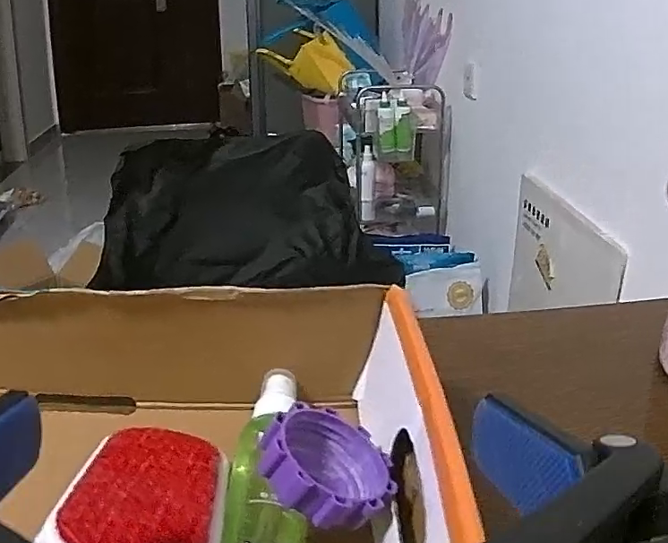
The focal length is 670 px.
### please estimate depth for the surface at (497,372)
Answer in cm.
Roughly 39.0 cm.

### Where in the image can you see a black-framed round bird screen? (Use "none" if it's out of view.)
none

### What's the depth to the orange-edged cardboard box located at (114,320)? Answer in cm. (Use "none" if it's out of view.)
Roughly 32.8 cm.

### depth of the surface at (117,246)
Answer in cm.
Roughly 123.9 cm.

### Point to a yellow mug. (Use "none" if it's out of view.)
none

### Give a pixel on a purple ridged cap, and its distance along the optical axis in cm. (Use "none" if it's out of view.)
(330,458), 25.2 cm

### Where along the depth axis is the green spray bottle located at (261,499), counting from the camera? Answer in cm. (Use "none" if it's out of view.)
Roughly 24.3 cm.

